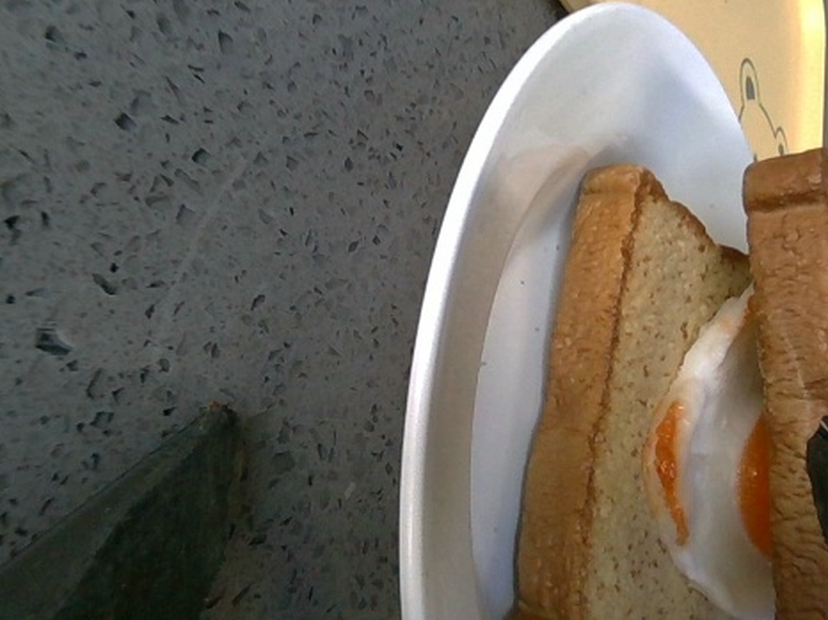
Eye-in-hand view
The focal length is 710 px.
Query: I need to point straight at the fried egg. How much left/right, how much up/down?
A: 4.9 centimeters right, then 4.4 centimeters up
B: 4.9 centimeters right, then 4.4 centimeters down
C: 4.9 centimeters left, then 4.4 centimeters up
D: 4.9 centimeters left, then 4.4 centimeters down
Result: B: 4.9 centimeters right, then 4.4 centimeters down
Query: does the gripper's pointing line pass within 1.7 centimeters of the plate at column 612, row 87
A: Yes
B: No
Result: B: No
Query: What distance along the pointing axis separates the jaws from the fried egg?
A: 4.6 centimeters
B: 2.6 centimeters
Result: A: 4.6 centimeters
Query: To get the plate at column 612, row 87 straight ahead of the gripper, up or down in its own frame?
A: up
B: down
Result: A: up
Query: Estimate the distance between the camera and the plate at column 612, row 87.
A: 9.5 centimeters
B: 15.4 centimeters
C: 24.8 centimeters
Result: B: 15.4 centimeters
